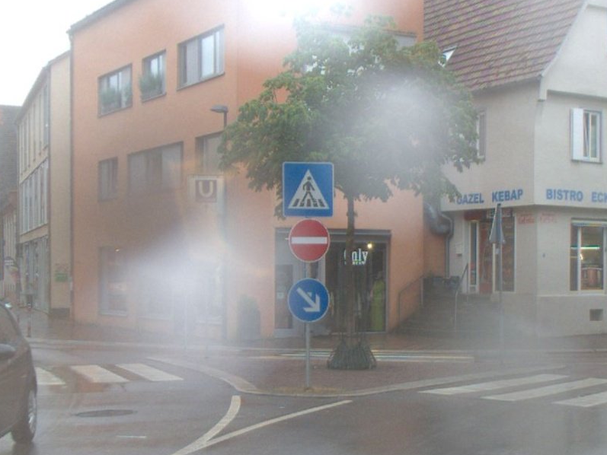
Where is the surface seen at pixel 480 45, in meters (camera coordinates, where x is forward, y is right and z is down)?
(37.52, 5.36, -5.26)

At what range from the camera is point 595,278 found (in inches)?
1372

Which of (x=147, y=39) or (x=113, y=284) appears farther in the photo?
(x=113, y=284)

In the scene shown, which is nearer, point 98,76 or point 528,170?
point 528,170

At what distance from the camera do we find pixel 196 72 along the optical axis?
3631cm

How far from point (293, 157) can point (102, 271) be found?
2336 cm

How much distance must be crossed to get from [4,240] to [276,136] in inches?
2294

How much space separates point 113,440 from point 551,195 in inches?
899

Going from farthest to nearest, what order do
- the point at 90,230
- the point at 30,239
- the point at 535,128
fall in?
the point at 30,239, the point at 90,230, the point at 535,128

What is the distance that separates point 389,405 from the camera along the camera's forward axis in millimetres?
16384

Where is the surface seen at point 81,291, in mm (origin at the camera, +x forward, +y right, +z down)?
(45338, -8184, 2268)

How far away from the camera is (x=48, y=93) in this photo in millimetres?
53671

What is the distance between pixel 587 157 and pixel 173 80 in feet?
41.2

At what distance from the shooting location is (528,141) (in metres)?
33.3

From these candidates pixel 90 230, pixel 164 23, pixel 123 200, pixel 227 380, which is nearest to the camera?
pixel 227 380

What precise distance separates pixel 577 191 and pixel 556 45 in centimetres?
383

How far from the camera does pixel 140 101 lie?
4014cm

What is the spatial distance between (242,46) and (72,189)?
18.8m

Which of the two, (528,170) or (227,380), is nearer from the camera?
(227,380)

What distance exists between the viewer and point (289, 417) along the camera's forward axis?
46.6ft

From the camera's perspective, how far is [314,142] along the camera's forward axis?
21.8 m

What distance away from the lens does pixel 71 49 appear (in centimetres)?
4589

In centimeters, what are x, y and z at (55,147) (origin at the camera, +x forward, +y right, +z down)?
(5010, -1006, -307)
